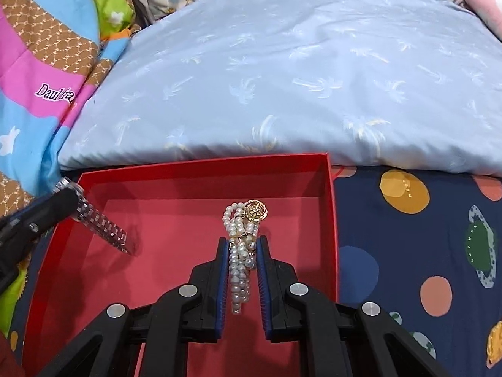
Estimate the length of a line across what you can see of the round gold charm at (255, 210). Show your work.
Actual size ≈ 1.4 cm
Opposite edges: (244, 206), (266, 215)
Size in the image = √((266 - 244)² + (215 - 206)²) = 24 px
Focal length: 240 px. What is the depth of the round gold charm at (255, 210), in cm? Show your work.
Distance = focal length · actual size / size in the image = 240 · 1.4 / 24 = 14.0 cm
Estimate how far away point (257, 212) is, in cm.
13.4
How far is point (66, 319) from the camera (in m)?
0.16
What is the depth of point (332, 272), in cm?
11.0
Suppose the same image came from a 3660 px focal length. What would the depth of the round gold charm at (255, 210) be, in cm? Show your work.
Distance = focal length · actual size / size in the image = 3660 · 1.4 / 24 = 213.5 cm
